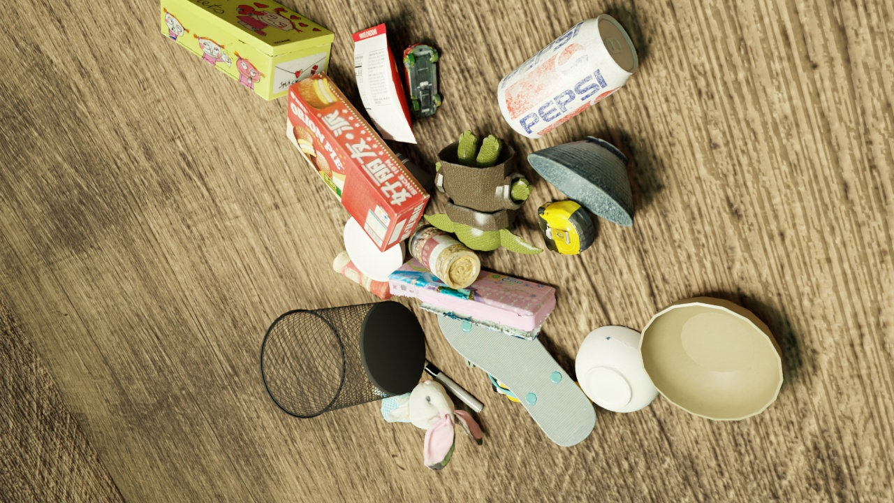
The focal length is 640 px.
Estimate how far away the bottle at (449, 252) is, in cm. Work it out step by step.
Opposite edges: (415, 231), (475, 280)
Real size ≈ 10.5 cm
Size in pixels = √((475 − 415)² + (280 − 231)²) = 77 px
Depth = focal length × real size ÷ size in pixels = 640 × 10.5 ÷ 77 = 87.3 cm
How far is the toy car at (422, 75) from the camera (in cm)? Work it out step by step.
Opposite edges: (419, 43), (425, 117)
Real size ≈ 9.2 cm
Size in pixels = √((425 − 419)² + (117 − 43)²) = 74 px
Depth = focal length × real size ÷ size in pixels = 640 × 9.2 ÷ 74 = 79.6 cm
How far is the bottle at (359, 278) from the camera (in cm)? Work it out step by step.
Opposite edges: (335, 257), (390, 298)
Real size ≈ 10.9 cm
Size in pixels = √((390 − 335)² + (298 − 257)²) = 69 px
Depth = focal length × real size ÷ size in pixels = 640 × 10.9 ÷ 69 = 101.1 cm
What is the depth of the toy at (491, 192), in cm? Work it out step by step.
Opposite edges: (488, 135), (487, 251)
Real size ≈ 14.5 cm
Size in pixels = √((488 − 487)² + (251 − 135)²) = 116 px
Depth = focal length × real size ÷ size in pixels = 640 × 14.5 ÷ 116 = 80.0 cm
